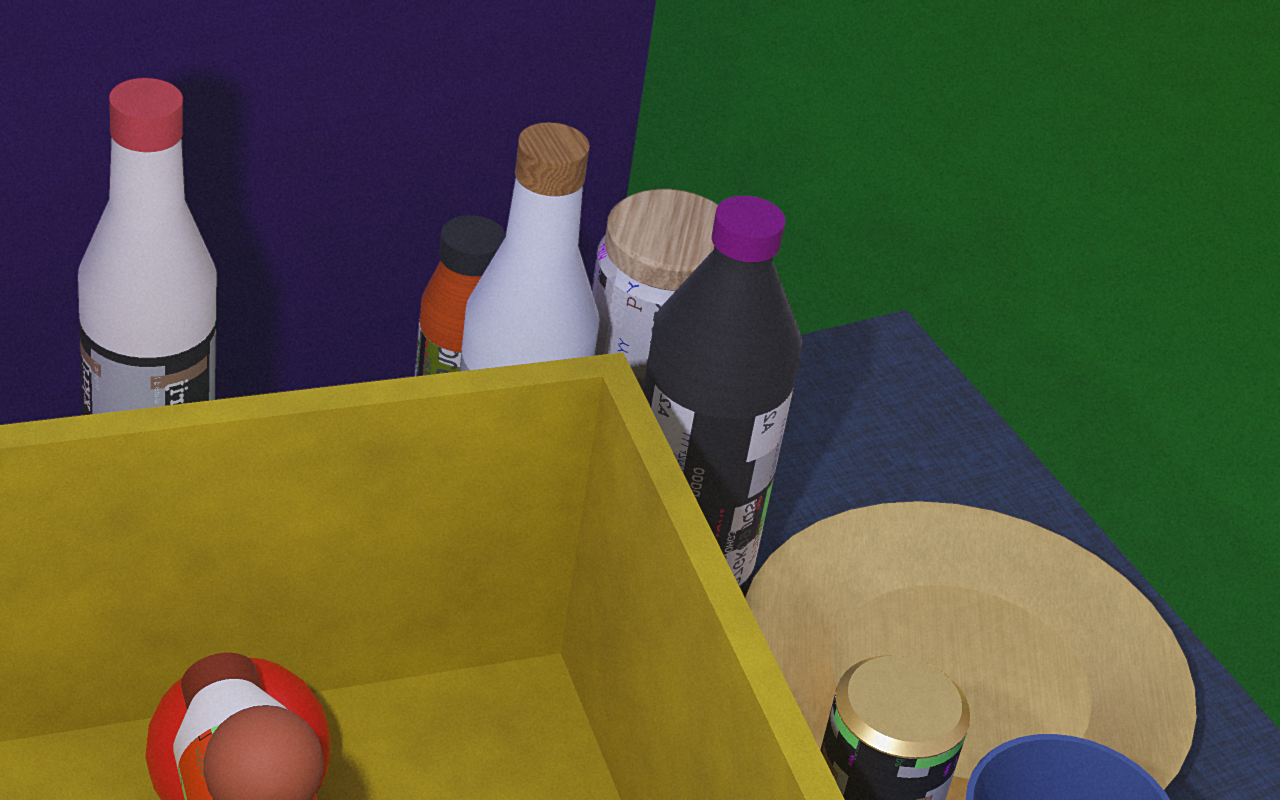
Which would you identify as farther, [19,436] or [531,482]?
[531,482]

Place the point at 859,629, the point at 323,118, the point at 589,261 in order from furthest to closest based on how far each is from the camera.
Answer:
the point at 589,261, the point at 323,118, the point at 859,629

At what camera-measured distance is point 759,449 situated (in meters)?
1.076

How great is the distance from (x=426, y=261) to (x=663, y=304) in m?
0.559

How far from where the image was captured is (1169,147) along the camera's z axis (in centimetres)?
288.8

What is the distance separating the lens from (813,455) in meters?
1.242

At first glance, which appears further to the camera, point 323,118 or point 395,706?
point 323,118

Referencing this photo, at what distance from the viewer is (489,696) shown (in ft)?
3.547

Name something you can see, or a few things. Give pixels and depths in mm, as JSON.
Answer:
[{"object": "ball", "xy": [263, 757], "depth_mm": 847}, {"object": "plate", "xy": [980, 626], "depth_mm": 1156}]

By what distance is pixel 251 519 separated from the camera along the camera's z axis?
0.988 meters

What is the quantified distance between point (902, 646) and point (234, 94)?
22.25 inches

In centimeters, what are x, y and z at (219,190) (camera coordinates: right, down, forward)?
(-26.0, -12.9, 148.7)

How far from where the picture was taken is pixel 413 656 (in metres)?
1.076

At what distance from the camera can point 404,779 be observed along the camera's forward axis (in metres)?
1.039

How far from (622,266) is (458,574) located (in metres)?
0.164

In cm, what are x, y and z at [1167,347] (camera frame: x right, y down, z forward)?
(56.6, -5.6, 258.5)

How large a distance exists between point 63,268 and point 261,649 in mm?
503

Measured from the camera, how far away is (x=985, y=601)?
1.169m
